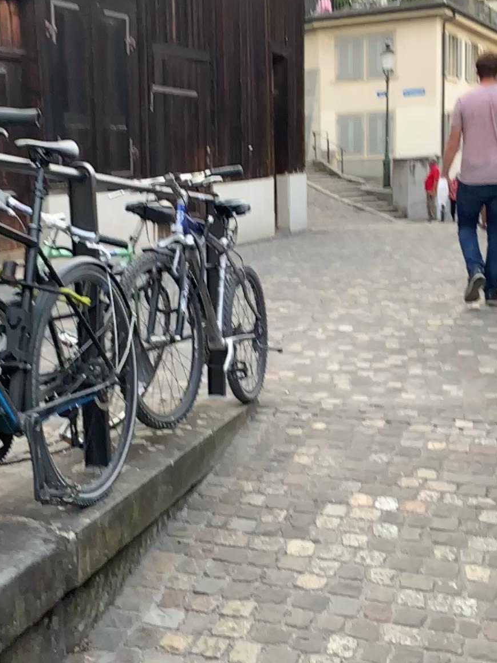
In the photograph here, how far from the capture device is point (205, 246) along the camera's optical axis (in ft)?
13.3

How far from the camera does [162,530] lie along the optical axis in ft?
10.4

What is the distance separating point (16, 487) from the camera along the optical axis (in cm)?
270

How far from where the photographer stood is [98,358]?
2760mm

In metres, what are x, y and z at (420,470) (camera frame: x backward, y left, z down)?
(-3.62, -0.67, 0.54)

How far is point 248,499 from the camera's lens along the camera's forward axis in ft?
11.1

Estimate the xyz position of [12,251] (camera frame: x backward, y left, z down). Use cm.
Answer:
(-235, 61, -21)

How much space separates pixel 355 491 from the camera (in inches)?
136

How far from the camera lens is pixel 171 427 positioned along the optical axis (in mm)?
3448

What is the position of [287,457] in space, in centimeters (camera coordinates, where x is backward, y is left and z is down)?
(-379, -16, 52)

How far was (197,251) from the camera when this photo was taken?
4.01m

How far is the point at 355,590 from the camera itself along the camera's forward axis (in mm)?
2761
